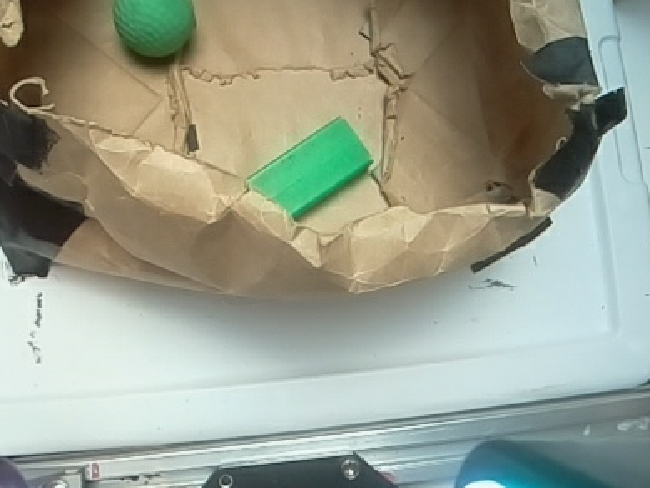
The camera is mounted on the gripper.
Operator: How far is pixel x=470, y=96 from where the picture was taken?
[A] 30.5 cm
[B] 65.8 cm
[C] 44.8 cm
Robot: [A] 30.5 cm
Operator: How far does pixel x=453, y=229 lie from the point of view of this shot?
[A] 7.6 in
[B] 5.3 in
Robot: [A] 7.6 in
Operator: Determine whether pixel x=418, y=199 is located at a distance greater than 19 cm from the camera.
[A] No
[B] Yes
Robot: [B] Yes
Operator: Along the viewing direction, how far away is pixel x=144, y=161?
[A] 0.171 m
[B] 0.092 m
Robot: [A] 0.171 m
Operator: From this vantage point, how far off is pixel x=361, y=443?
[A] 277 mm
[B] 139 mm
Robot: [A] 277 mm
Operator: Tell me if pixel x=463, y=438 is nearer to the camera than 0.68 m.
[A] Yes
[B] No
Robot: [A] Yes
